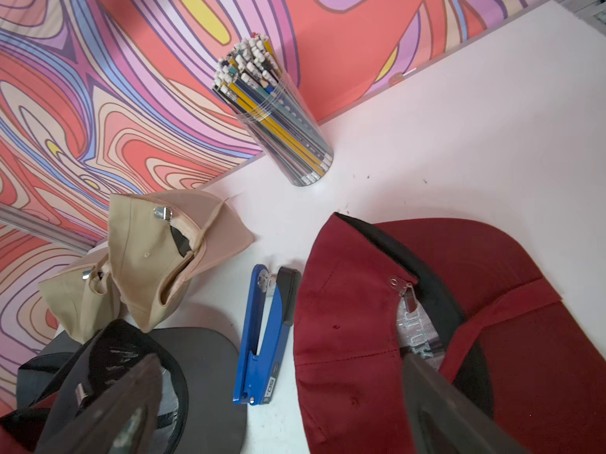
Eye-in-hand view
Prompt: How wide should I open the fingers to get around the pencil jar at column 254, row 84?
Response: 0.081 m

Prompt: how far between the pencil jar at column 254, row 84 and the red strap at column 532, row 295
Response: 0.323 m

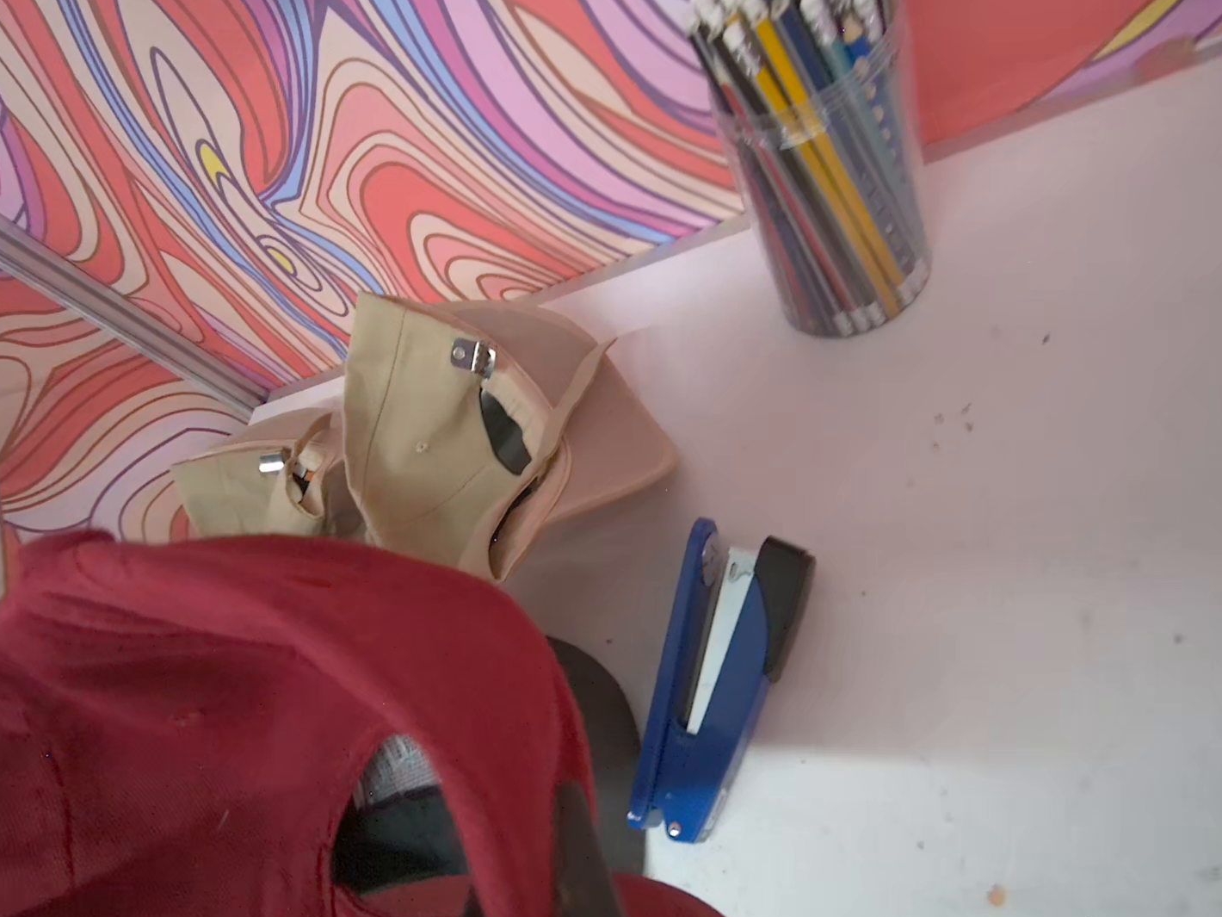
Prompt: How wide should I open the fingers to get around the blue stapler?
Response: 0.052 m

Prompt: how far between the blue stapler at column 739, row 601 and the metal buckle at column 469, row 353
Response: 0.226 m

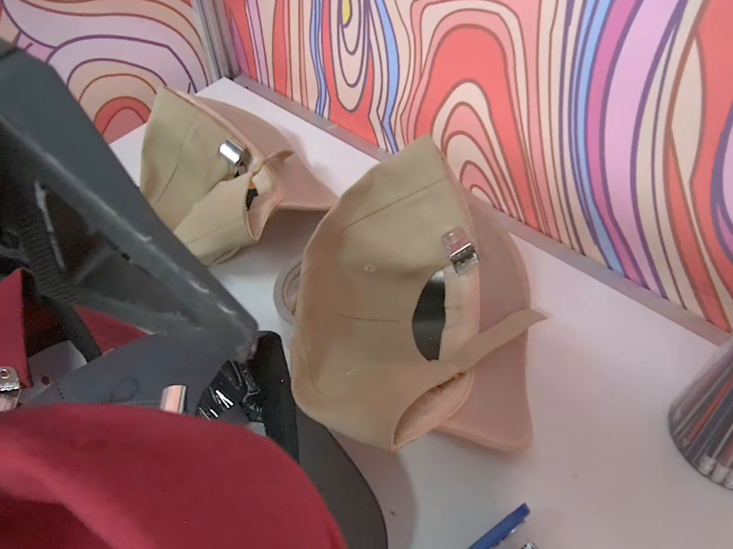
Prompt: How wide should I open the fingers to get around the cap at column 384, row 386?
Response: 0.201 m

